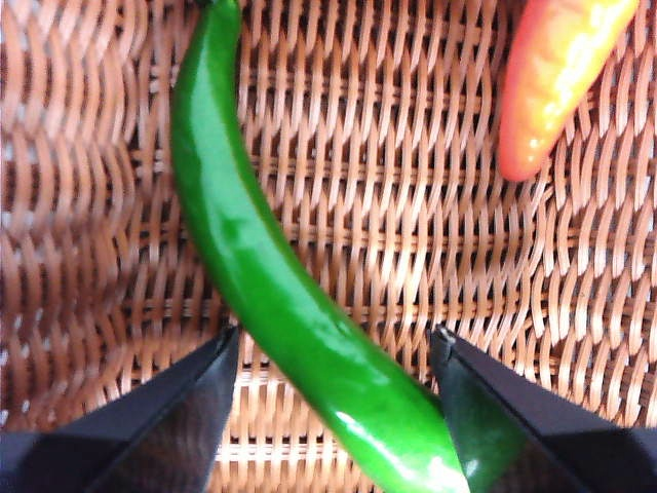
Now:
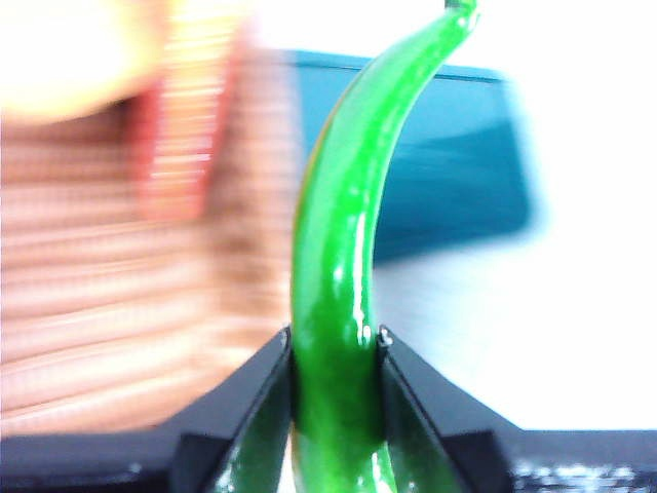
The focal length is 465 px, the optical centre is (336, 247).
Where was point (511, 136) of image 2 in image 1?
out of view
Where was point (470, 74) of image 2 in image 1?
out of view
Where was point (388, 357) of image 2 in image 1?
on the gripper
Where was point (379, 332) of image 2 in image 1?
moved
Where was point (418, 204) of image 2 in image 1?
out of view
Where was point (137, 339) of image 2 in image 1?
hidden
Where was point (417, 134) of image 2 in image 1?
out of view
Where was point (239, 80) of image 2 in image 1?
out of view
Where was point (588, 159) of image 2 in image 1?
out of view
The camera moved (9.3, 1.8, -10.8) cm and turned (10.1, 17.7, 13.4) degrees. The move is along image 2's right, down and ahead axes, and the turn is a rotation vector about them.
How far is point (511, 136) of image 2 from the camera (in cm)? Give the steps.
Same point in image 1: out of view, so can't triangulate
Depth ≈ 43.0 cm
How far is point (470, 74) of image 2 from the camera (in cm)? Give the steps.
Same point in image 1: out of view, so can't triangulate
Depth ≈ 41.2 cm
